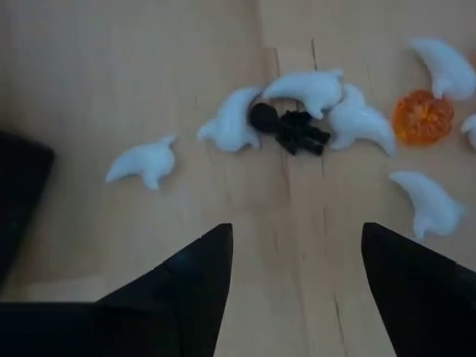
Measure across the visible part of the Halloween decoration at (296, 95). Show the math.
Real size ≈ 3.3 cm
Edge pixels: (262, 97), (341, 94)
Size in the image = √((341 − 262)² + (97 − 94)²) = 79 px
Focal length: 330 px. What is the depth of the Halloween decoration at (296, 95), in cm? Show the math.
Distance from the camera = focal length × real size / size in the image = 330 × 3.3 / 79 = 13.8 cm
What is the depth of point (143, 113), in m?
0.15
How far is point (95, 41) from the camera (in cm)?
15.1
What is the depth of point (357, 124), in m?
0.13
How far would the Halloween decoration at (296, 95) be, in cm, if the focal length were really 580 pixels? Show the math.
Distance from the camera = focal length × real size / size in the image = 580 × 3.3 / 79 = 24.2 cm
